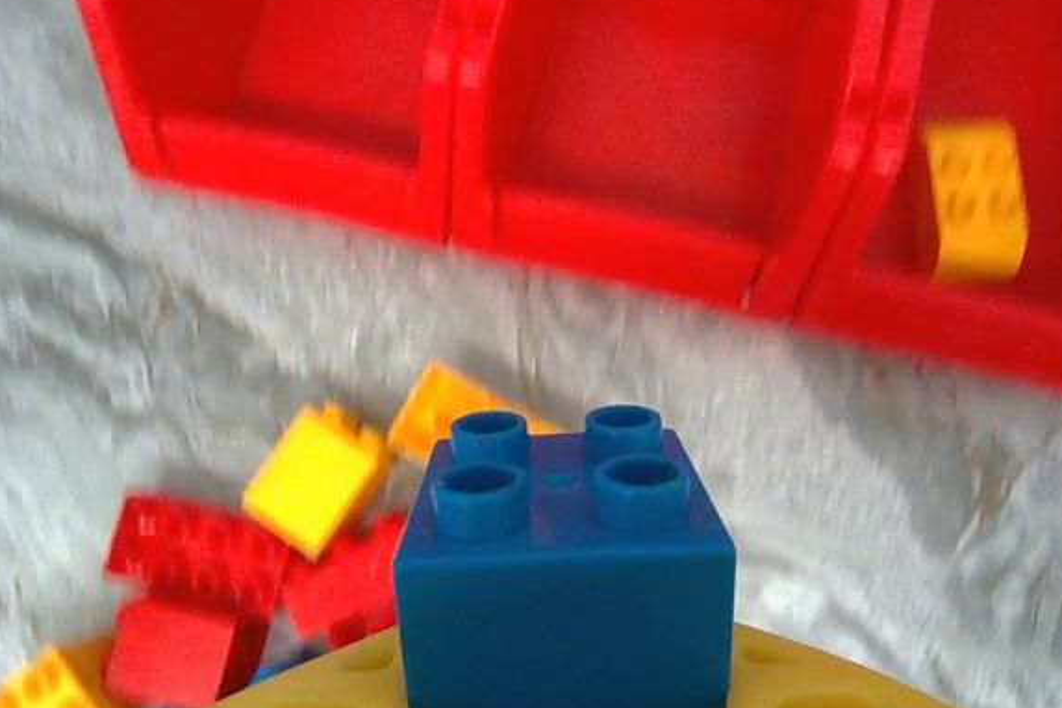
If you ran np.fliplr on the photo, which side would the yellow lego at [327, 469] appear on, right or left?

Right

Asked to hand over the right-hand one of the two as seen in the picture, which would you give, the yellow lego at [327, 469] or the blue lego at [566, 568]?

The blue lego

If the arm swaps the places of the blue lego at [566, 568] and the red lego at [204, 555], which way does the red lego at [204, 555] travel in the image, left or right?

Right

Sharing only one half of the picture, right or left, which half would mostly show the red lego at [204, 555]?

Left

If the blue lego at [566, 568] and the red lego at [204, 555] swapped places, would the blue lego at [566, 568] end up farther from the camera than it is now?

Yes

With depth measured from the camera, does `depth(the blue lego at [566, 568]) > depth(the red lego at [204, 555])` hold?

No

